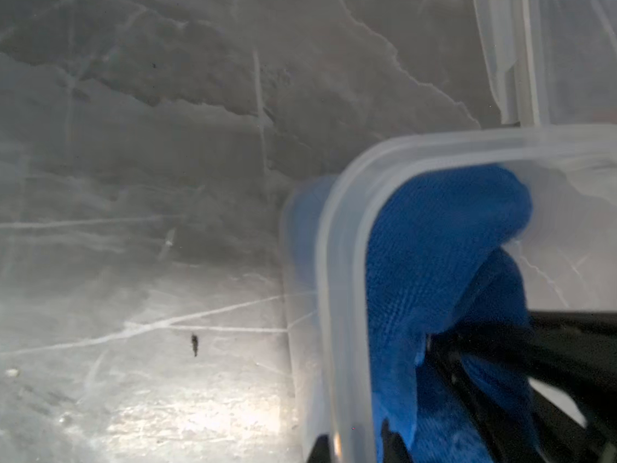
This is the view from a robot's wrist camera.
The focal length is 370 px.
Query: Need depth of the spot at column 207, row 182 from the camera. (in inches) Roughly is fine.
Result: Approximately 5 inches
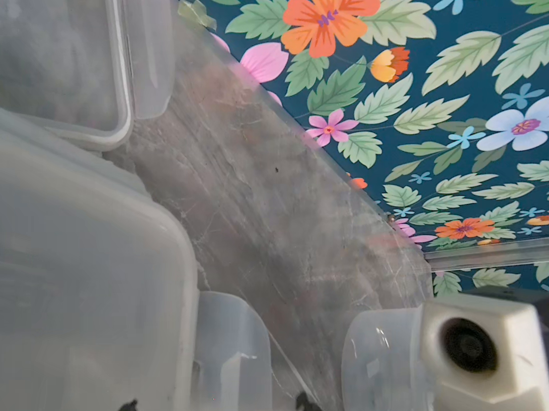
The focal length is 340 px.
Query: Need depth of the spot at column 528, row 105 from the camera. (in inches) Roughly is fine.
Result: Approximately 16 inches
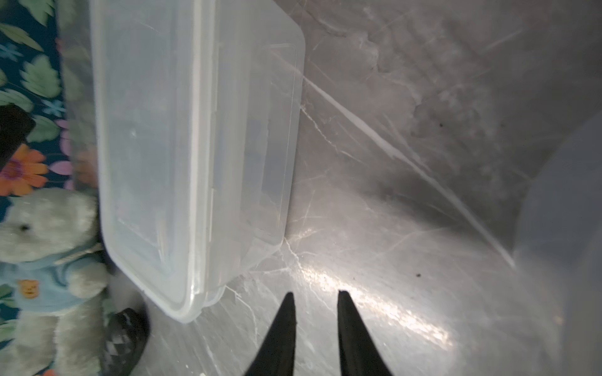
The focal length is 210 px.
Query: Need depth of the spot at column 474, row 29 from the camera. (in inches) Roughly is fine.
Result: Approximately 4 inches
